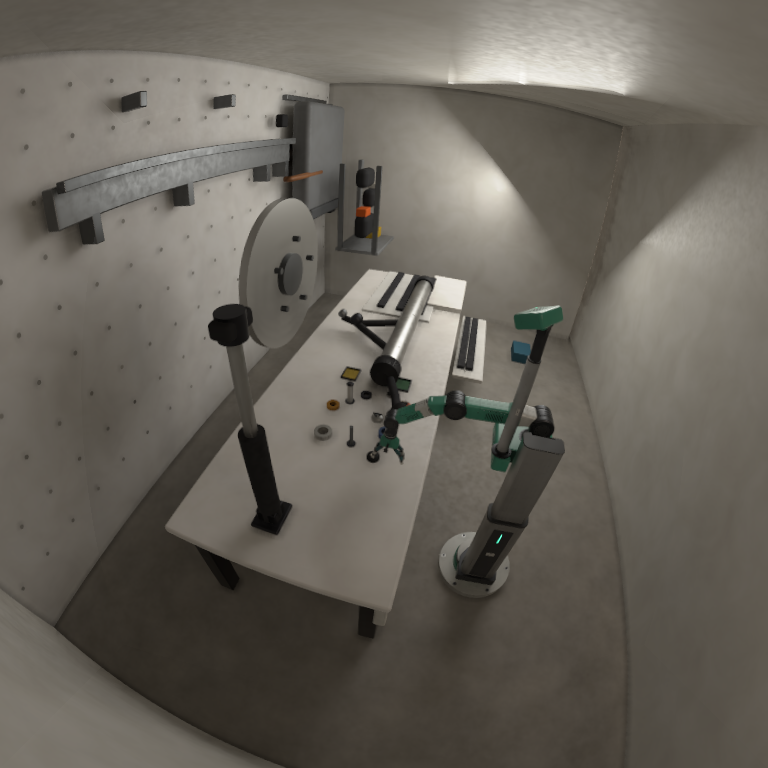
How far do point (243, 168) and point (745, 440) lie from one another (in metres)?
3.754

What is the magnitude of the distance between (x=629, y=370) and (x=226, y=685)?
3.768m

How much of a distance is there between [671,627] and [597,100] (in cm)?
385.9

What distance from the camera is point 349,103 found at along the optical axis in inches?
149.82

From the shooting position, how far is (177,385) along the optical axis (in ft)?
8.892

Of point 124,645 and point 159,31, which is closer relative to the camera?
point 159,31

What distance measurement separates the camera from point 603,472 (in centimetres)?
299.0

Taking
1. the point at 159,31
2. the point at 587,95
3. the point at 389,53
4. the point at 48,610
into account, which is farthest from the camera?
the point at 587,95

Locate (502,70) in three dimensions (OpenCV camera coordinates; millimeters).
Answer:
(895, -2367, 2136)

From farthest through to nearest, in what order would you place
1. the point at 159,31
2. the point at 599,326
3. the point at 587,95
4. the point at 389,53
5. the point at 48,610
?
the point at 599,326 → the point at 587,95 → the point at 389,53 → the point at 48,610 → the point at 159,31

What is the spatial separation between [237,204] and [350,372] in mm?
1808

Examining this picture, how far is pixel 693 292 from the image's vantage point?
1985 mm

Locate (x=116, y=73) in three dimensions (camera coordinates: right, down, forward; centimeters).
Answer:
(-148.2, -172.1, 126.2)

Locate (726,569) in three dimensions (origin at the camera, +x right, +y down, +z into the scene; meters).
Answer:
(1.657, 0.897, 1.181)

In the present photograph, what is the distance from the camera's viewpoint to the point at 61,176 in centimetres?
125.5

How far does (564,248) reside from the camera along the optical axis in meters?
4.214

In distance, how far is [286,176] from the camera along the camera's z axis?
3077mm

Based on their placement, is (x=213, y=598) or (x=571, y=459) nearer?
(x=213, y=598)

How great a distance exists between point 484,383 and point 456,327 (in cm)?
96.1

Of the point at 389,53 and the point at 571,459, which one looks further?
the point at 571,459

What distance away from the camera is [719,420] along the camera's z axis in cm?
156.7

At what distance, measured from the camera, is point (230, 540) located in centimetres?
152.1

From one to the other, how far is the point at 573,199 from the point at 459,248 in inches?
62.26
